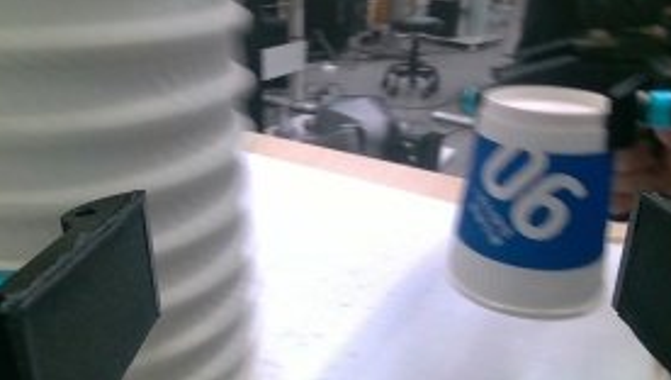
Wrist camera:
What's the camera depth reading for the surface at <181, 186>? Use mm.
The distance from the camera to the surface at <181, 186> comes out to 114 mm.
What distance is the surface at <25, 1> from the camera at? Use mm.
The surface at <25, 1> lies at roughly 92 mm from the camera.
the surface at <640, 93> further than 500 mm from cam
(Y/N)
N
